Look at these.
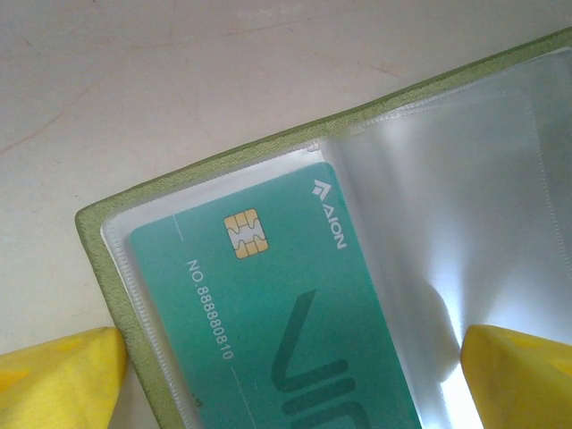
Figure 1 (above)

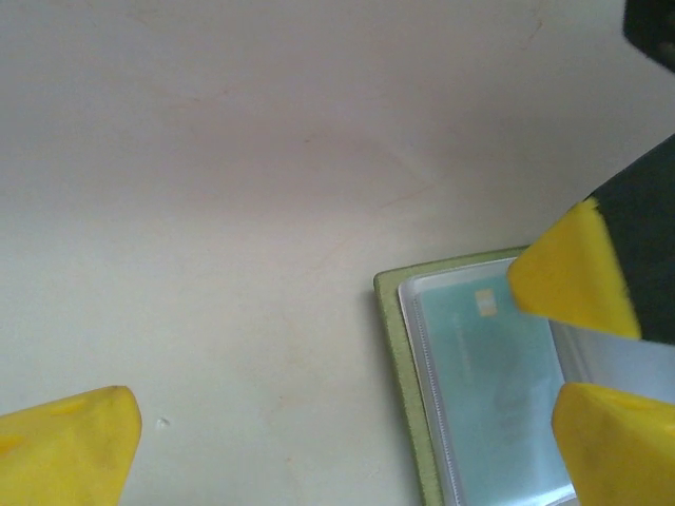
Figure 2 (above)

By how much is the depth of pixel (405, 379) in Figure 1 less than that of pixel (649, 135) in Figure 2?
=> 11.8cm
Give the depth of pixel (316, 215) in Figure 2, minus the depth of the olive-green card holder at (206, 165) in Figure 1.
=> 8.2cm
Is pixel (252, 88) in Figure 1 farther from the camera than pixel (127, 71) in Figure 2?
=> Nope
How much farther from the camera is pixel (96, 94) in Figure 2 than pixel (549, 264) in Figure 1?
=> 6.5cm
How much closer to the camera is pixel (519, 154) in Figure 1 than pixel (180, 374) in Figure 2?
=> 5.2cm
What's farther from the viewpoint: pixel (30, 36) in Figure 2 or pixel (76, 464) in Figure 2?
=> Pixel (30, 36) in Figure 2
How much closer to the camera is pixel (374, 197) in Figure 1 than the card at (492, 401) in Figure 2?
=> 6.0cm
